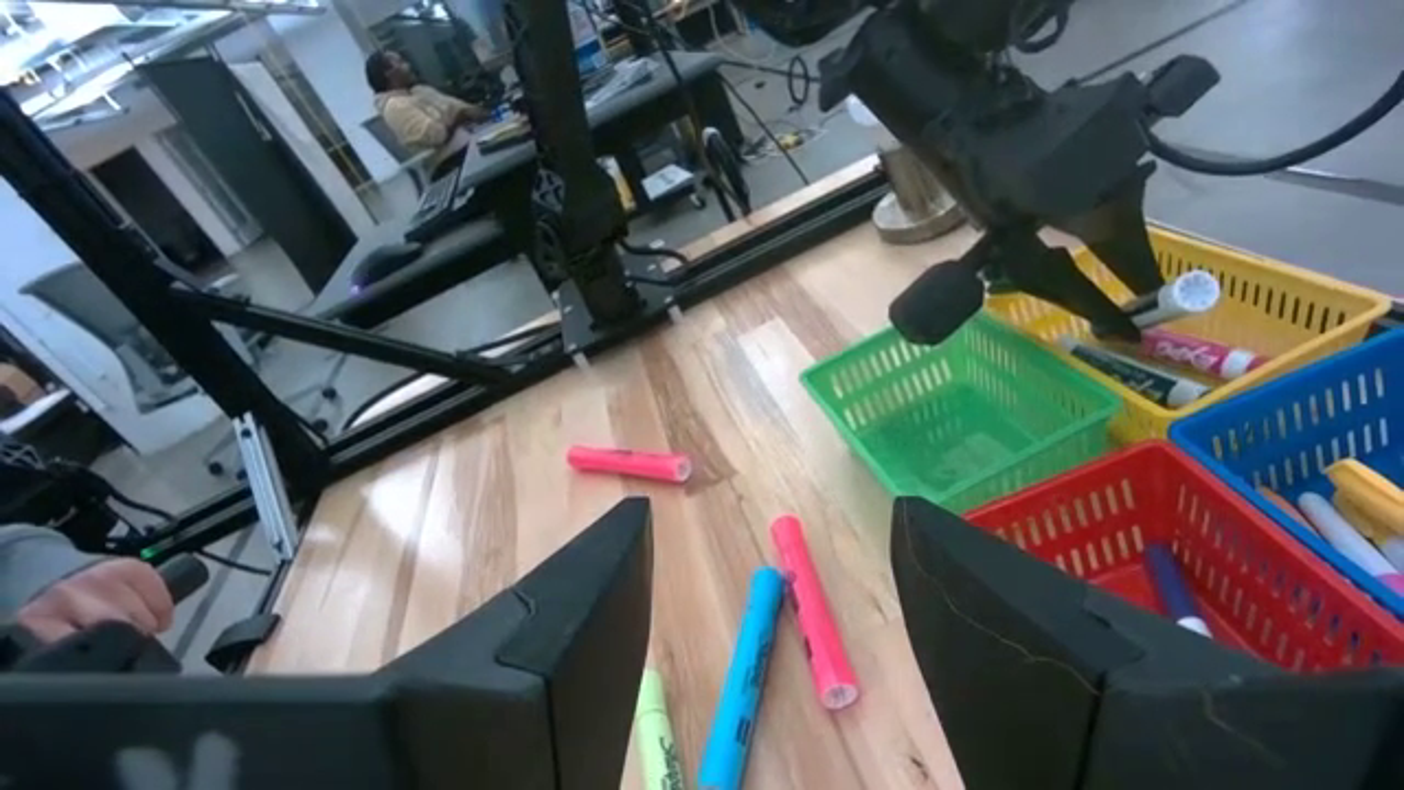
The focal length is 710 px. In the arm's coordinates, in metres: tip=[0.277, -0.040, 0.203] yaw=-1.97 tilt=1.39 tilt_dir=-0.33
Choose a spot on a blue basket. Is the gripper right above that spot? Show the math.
Blue basket: at (1319, 418)
Going straight down, the gripper lands: below the image
Error right in the image ≈ 0.204 m
Error up in the image ≈ 0.170 m
Image right, in the arm's axes = (cos(yaw), sin(yaw)) = (cos(-1.97), sin(-1.97)) = (-0.389, -0.921)
Image up, in the arm's axes = (-sin(yaw), cos(yaw)) = (0.921, -0.389)
Move = error right × image right + error up × image up = 0.204 × (-0.389, -0.921) + 0.170 × (0.921, -0.389) = (0.077, -0.254) m
New position = tip + move = (0.277, -0.040) + (0.077, -0.254) = (0.354, -0.294) m
Length of the move = √(0.077² + (-0.254)²) = 0.265 m
Lined up (within 0.02 m)? 0.265 ≥ 0.02, so no
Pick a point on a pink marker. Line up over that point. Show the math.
Pink marker: at (836, 681)
Going straight down, the gripper lands: below the image
Error right in the image ≈ -0.024 m
Error up in the image ≈ 0.119 m
Image right, in the arm's axes = (cos(yaw), sin(yaw)) = (cos(-1.97), sin(-1.97)) = (-0.389, -0.921)
Image up, in the arm's axes = (-sin(yaw), cos(yaw)) = (0.921, -0.389)
Move = error right × image right + error up × image up = -0.024 × (-0.389, -0.921) + 0.119 × (0.921, -0.389) = (0.119, -0.024) m
New position = tip + move = (0.277, -0.040) + (0.119, -0.024) = (0.396, -0.064) m
Length of the move = √(0.119² + (-0.024)²) = 0.121 m
Already lined up (within 0.02 m)? 0.121 ≥ 0.02, so no
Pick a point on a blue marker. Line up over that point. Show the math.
Blue marker: at (729, 742)
Going straight down, the gripper lands: below the image
Error right in the image ≈ -0.076 m
Error up in the image ≈ 0.104 m
Image right, in the arm's axes = (cos(yaw), sin(yaw)) = (cos(-1.97), sin(-1.97)) = (-0.389, -0.921)
Image up, in the arm's axes = (-sin(yaw), cos(yaw)) = (0.921, -0.389)
Move = error right × image right + error up × image up = -0.076 × (-0.389, -0.921) + 0.104 × (0.921, -0.389) = (0.125, 0.030) m
New position = tip + move = (0.277, -0.040) + (0.125, 0.030) = (0.402, -0.010) m
Length of the move = √(0.125² + 0.030²) = 0.129 m
Already lined up (within 0.02 m)? 0.129 ≥ 0.02, so no
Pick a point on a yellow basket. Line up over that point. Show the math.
Yellow basket: at (1288, 314)
Going straight down, the gripper lands: below the image
Error right in the image ≈ 0.237 m
Error up in the image ≈ 0.241 m
Image right, in the arm's axes = (cos(yaw), sin(yaw)) = (cos(-1.97), sin(-1.97)) = (-0.389, -0.921)
Image up, in the arm's axes = (-sin(yaw), cos(yaw)) = (0.921, -0.389)
Move = error right × image right + error up × image up = 0.237 × (-0.389, -0.921) + 0.241 × (0.921, -0.389) = (0.130, -0.312) m
New position = tip + move = (0.277, -0.040) + (0.130, -0.312) = (0.407, -0.352) m
Length of the move = √(0.130² + (-0.312)²) = 0.338 m
Already lined up (within 0.02 m)? 0.338 ≥ 0.02, so no
